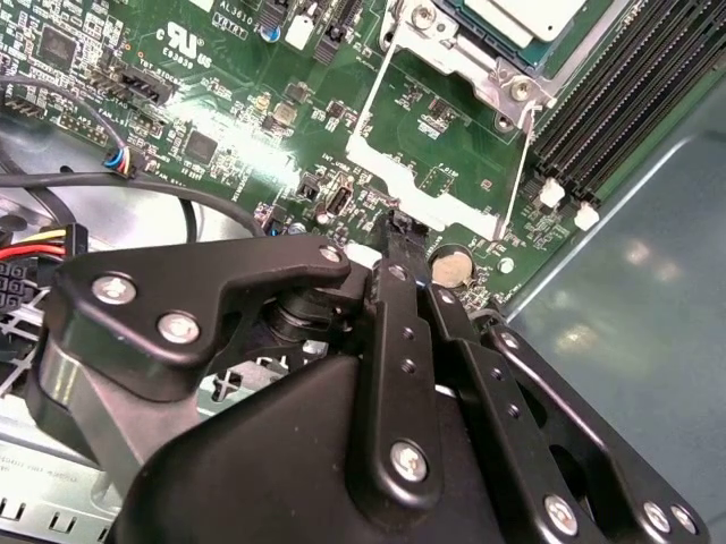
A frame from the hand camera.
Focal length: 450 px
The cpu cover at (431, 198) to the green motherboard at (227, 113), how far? 0.091 meters.
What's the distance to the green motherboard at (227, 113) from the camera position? 0.176 meters.
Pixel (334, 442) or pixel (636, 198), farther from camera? Pixel (636, 198).
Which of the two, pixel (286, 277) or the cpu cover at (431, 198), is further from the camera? The cpu cover at (431, 198).
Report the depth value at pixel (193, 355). 0.067 meters.
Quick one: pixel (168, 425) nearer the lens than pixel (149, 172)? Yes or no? Yes.
